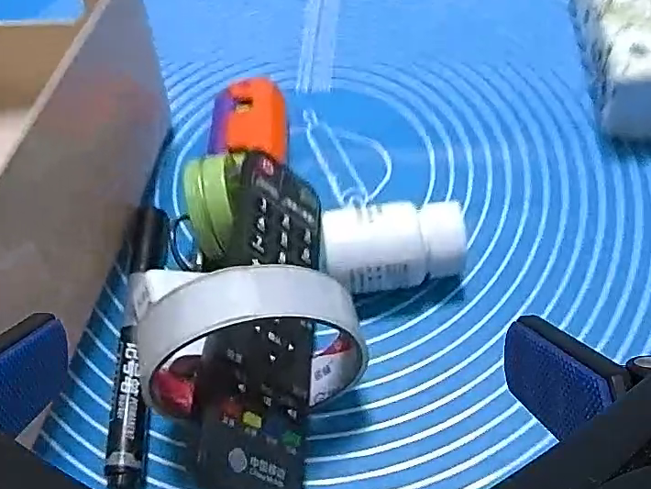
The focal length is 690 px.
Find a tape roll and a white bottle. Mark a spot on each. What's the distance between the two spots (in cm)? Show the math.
Tape roll: at (249, 299), depth ≈ 21.3 cm
White bottle: at (391, 244), depth ≈ 28.0 cm
Gap across the image ≈ 5.5 cm
Depth gap = 28.0 - 21.3 = 6.7 cm
Total distance = √(gap across the image² + depth gap²) = √(5.5² + 6.7²) = 8.7 cm
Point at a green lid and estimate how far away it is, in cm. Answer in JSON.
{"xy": [208, 194], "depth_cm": 29.8}
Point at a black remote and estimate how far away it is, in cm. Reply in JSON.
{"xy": [254, 427], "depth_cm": 23.2}
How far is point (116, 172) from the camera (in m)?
0.311
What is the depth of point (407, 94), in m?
0.388
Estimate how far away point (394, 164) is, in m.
0.353
